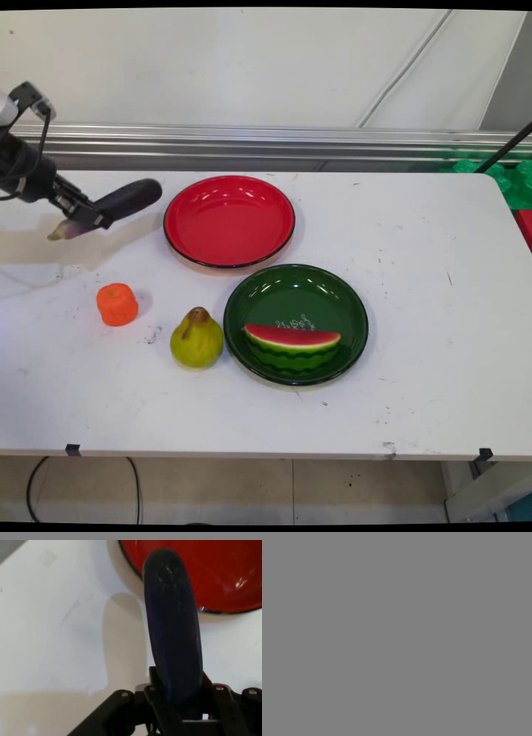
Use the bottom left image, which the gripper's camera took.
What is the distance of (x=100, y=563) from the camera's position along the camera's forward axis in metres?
0.326

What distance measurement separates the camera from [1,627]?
0.289 meters

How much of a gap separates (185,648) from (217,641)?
0.178 m

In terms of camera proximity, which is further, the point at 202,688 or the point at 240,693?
the point at 240,693

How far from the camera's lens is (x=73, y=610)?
11.94 inches

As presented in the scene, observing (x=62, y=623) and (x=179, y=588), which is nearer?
(x=179, y=588)

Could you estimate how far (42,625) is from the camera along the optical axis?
0.966 ft

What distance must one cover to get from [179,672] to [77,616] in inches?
7.37

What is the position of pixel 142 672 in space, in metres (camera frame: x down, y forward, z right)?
(0.041, 0.288, 0.013)

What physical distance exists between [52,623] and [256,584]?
26.4 cm

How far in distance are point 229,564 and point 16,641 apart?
289mm

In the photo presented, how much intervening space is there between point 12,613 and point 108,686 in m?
0.143

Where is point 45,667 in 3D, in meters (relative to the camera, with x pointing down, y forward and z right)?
(0.034, 0.280, -0.097)

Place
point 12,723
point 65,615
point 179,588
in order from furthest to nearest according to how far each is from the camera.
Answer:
point 65,615, point 12,723, point 179,588

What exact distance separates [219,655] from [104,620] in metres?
0.146

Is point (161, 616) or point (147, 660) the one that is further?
point (147, 660)

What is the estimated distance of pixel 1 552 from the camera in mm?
316

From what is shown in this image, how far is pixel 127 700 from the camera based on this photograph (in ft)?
0.421

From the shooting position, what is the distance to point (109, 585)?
0.317 metres

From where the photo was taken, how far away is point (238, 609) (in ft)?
0.928

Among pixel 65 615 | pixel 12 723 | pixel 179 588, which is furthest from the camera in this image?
pixel 65 615

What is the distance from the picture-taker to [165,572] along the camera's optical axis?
0.484ft

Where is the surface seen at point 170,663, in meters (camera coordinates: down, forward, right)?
(0.015, 0.147, 0.023)
